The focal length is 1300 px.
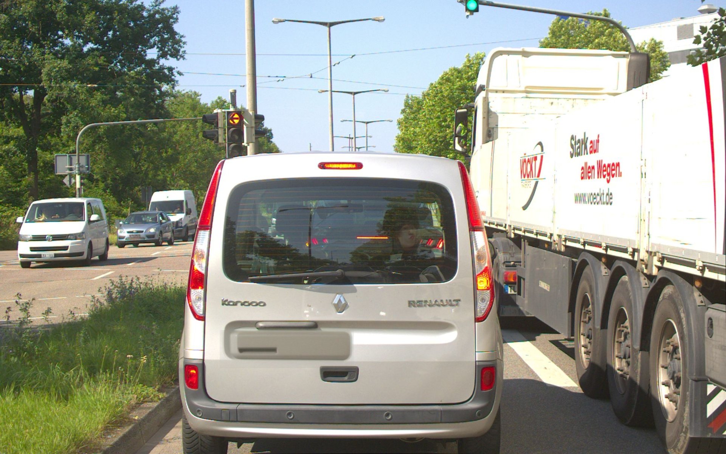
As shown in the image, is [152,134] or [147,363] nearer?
[147,363]

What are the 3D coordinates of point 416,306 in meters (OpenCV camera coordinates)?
(0.29, 0.43, 6.66)

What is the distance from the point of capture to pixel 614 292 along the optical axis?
9.50 metres

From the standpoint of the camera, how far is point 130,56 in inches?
2963

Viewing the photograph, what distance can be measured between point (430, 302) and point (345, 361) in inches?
22.2

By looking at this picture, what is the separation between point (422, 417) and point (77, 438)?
6.20 feet

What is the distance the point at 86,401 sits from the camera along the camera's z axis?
8158 mm

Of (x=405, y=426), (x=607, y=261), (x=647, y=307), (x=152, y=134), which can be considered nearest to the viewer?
(x=405, y=426)

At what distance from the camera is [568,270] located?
37.3 ft

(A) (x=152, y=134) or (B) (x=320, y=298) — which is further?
(A) (x=152, y=134)

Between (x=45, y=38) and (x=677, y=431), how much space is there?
70117 mm

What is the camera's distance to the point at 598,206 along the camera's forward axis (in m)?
9.72

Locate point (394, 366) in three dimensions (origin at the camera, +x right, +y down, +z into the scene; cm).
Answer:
(18, 74, 669)

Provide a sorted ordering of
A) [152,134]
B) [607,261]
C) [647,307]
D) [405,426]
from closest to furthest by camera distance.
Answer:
[405,426]
[647,307]
[607,261]
[152,134]

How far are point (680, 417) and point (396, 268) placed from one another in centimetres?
198

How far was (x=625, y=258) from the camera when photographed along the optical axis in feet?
29.0

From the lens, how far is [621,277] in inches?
370

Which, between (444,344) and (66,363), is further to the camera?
(66,363)

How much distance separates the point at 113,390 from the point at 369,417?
2245 mm

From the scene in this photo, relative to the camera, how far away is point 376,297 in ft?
21.9

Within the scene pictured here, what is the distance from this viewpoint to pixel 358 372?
666cm

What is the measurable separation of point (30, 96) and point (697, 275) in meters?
71.2

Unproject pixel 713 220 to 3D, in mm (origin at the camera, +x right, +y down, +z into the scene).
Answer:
(1786, -10, 6552)
